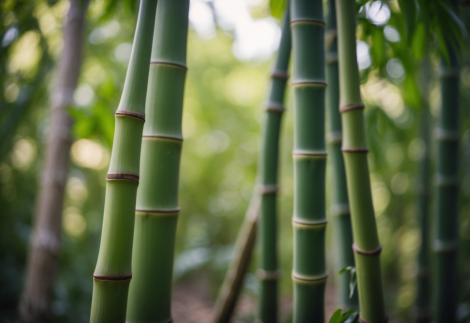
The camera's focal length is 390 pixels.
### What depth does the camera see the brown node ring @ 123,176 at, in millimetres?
609 millimetres.

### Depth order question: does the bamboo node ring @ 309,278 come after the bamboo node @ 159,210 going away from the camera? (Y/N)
Y

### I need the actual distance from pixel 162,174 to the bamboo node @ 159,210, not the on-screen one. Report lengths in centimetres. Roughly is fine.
It's about 6 centimetres.

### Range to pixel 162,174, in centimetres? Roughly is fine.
It's about 69 centimetres away.

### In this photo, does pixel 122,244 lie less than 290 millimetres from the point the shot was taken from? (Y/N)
N

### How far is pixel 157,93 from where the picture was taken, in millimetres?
Approximately 691 millimetres.

